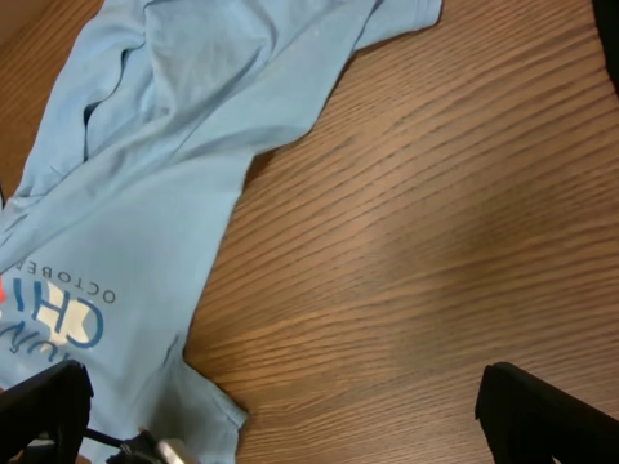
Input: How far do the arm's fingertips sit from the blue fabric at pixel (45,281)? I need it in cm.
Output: It's 44.7 cm.
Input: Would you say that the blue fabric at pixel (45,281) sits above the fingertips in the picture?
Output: Yes.
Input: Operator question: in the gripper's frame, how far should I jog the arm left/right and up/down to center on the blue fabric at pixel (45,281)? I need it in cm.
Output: Go 26.4 cm left and 17.0 cm down.
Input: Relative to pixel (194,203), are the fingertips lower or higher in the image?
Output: In the image, the fingertips appear lower than pixel (194,203).
